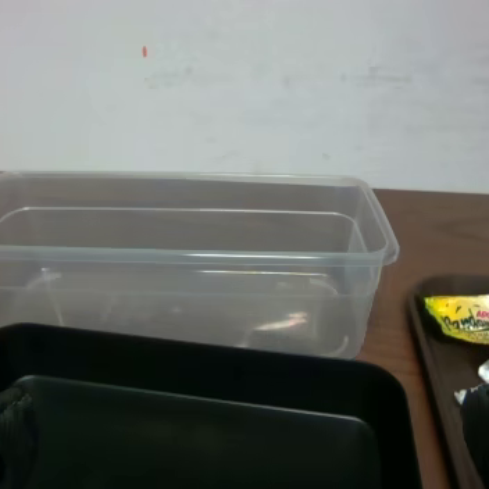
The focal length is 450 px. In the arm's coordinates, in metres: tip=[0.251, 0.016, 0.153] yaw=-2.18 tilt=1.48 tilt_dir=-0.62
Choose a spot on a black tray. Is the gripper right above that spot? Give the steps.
Black tray: pixel (175, 418)
Where the gripper would land: below the picture
Offset right in the picture ≈ -0.041 m
Offset up in the picture ≈ 0.126 m
Picture right, in the arm's axes = (cos(yaw), sin(yaw)) = (cos(-2.18), sin(-2.18)) = (-0.572, -0.820)
Picture up, in the arm's axes = (-sin(yaw), cos(yaw)) = (0.820, -0.572)
Move = offset right × picture right + offset up × picture up = -0.041 × (-0.572, -0.820) + 0.126 × (0.820, -0.572) = (0.127, -0.038) m
Target = tip + move = (0.251, 0.016) + (0.127, -0.038) = (0.378, -0.022) m
Distance to move = √(0.127² + (-0.038)²) = 0.133 m
Lined up (within 0.02 m)? 0.133 ≥ 0.02, so no
